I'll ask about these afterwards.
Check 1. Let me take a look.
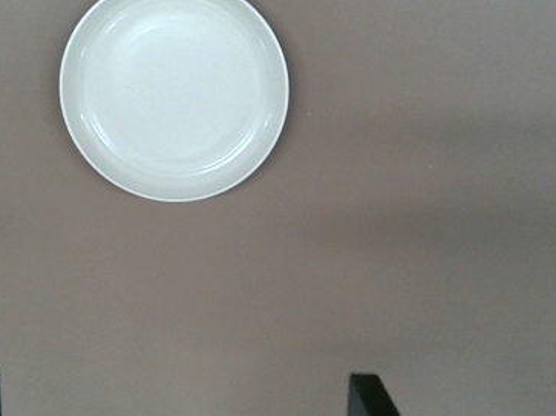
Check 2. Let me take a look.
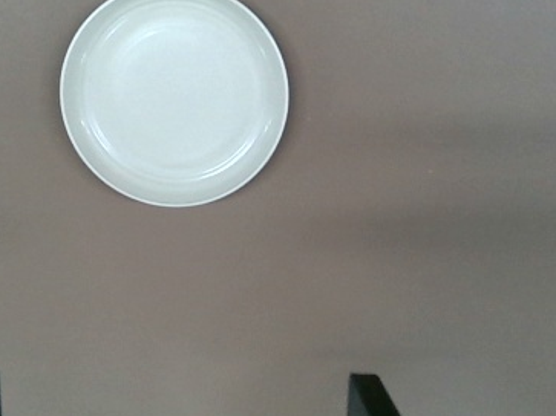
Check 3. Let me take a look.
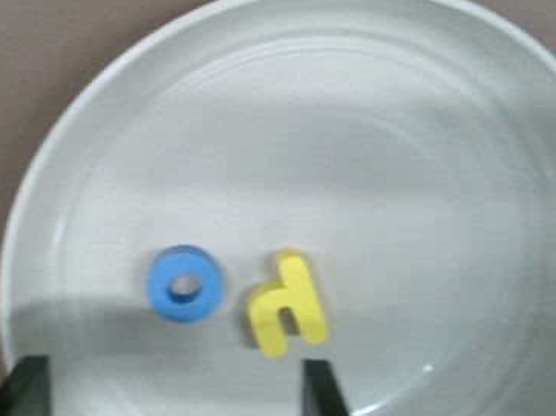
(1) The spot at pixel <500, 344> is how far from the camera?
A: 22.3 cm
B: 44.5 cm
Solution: A
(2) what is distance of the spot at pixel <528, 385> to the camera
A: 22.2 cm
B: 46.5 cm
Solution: A
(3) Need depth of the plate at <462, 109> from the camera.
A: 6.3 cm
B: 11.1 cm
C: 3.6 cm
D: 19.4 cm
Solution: D
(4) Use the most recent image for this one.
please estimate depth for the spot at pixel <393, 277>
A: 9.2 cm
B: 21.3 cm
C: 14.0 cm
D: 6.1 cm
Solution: B
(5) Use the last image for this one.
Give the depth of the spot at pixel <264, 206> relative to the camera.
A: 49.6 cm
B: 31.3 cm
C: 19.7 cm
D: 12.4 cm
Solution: C
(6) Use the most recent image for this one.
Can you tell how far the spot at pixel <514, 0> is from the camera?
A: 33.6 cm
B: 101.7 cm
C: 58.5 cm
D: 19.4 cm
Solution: D
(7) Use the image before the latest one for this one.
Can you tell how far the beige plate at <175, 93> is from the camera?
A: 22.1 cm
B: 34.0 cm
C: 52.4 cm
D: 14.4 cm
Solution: C
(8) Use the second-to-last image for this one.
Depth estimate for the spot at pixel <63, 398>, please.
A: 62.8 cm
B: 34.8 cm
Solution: A
